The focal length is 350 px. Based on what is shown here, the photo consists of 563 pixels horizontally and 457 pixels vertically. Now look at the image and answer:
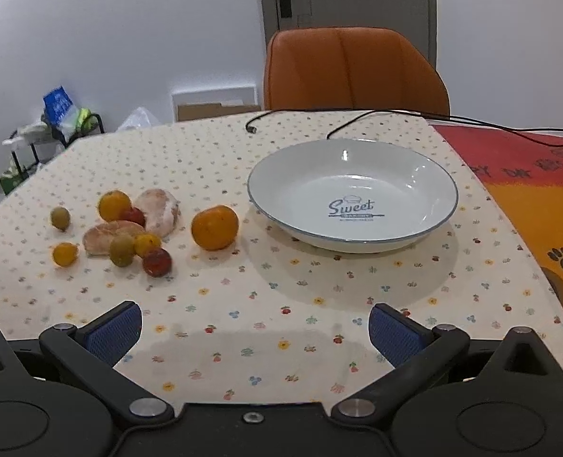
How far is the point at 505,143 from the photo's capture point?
1.672ft

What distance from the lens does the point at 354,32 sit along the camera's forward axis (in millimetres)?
766

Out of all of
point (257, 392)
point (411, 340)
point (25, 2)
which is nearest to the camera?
point (411, 340)

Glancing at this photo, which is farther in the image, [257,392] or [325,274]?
[325,274]

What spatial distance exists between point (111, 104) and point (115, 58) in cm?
27.8

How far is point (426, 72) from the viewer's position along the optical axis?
754 mm

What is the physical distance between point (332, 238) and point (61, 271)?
0.257 metres

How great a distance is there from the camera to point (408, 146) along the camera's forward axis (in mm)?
501

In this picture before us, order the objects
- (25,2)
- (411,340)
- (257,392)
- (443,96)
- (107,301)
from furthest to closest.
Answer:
(25,2) > (443,96) > (107,301) > (257,392) > (411,340)

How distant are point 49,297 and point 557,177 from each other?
0.662 metres

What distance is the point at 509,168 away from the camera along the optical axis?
44.0cm

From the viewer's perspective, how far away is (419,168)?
0.370 metres

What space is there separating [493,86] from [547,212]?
1043mm

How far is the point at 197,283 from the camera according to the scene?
11.11 inches

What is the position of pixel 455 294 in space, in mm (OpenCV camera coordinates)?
(139, 53, 256)

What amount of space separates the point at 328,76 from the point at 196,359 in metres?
0.698

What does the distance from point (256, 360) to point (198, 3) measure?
5.871 ft

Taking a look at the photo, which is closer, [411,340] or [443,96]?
[411,340]

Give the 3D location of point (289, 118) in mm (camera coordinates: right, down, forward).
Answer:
(15, -194, 612)

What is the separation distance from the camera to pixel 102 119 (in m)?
1.827

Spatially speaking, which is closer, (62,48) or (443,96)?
(443,96)

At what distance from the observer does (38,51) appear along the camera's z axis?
1.552m

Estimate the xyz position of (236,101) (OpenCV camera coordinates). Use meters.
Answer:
(-0.229, -0.659, 1.758)
